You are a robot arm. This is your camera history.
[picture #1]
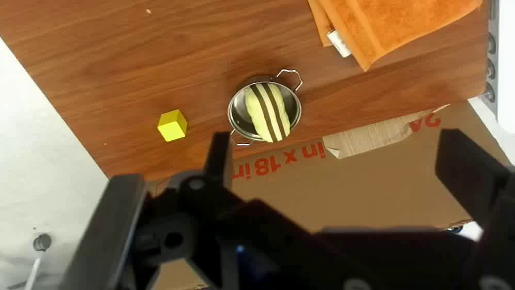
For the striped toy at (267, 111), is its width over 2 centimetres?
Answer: Yes
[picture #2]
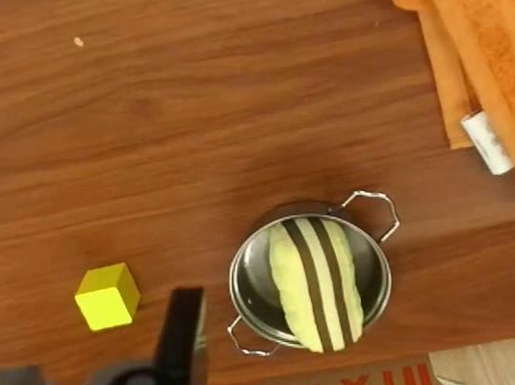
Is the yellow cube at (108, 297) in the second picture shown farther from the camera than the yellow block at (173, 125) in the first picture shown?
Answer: No
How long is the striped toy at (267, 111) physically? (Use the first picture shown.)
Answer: 8.4 centimetres
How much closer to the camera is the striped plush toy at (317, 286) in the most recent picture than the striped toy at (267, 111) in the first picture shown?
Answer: 7.9 centimetres
